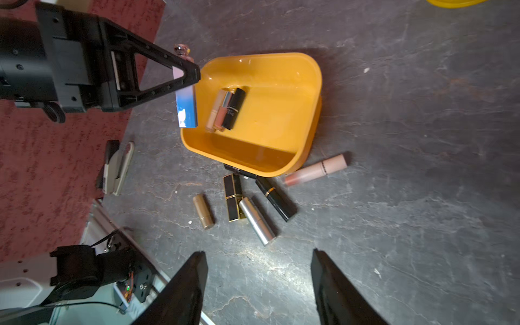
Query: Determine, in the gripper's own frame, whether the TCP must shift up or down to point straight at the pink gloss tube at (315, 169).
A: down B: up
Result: A
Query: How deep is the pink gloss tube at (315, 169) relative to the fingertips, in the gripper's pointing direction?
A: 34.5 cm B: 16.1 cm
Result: B
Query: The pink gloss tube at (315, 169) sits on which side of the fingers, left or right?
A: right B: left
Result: A
